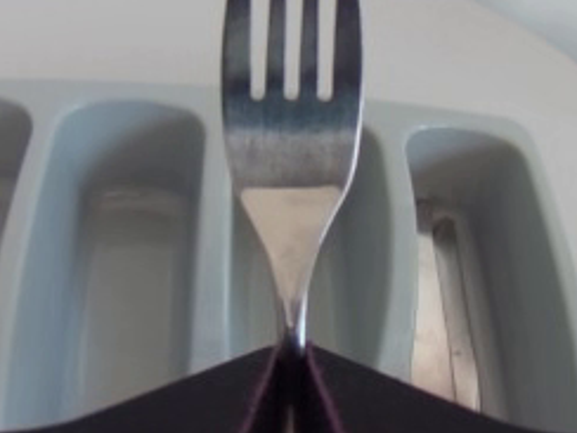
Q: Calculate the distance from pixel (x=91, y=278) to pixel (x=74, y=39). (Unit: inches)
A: approx. 6.3 inches
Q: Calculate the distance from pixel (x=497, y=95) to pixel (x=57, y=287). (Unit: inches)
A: approx. 10.8 inches
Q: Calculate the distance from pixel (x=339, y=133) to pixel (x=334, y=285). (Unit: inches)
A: approx. 5.1 inches
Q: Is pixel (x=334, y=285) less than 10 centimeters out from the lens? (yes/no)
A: no
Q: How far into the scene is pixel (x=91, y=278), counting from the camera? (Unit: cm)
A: approx. 21.0 centimeters
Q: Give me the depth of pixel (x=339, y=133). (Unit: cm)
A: approx. 9.4 centimeters
